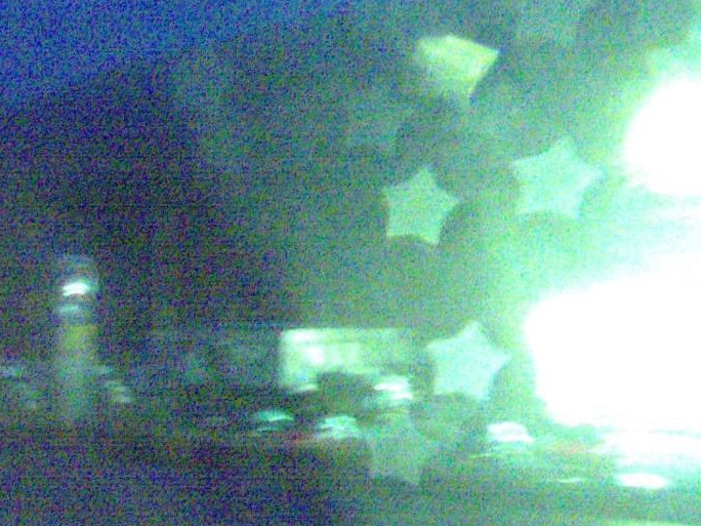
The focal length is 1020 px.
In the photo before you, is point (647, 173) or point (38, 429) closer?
point (38, 429)

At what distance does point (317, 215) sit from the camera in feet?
102

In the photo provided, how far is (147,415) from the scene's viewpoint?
35.8ft

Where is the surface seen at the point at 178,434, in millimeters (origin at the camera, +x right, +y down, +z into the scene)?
(-1879, 1821, 11011)

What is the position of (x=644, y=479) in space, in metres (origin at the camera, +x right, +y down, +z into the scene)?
(2.44, 1.83, 9.54)

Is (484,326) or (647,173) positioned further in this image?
(484,326)

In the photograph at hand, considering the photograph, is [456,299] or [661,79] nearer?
[661,79]

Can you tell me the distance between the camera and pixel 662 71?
1103 inches

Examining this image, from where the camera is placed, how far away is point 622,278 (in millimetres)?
50629

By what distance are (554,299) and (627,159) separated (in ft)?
85.7

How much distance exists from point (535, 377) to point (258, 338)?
25.2m

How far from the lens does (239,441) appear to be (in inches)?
417

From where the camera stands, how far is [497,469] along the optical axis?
11250 mm

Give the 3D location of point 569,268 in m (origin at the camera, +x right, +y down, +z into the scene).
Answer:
(9.84, 0.29, 51.33)

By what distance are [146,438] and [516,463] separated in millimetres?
3759

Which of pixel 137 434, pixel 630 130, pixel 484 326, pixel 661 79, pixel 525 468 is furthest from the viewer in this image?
pixel 484 326

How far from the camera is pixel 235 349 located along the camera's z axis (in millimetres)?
73731

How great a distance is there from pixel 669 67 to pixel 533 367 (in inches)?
1065

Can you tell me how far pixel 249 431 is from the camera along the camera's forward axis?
1082 cm

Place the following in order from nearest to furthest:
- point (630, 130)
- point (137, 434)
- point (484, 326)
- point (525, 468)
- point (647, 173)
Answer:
point (525, 468)
point (137, 434)
point (630, 130)
point (647, 173)
point (484, 326)

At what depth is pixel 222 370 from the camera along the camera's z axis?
75589mm

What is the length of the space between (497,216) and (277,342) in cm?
4523

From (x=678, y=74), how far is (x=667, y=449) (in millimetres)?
19210
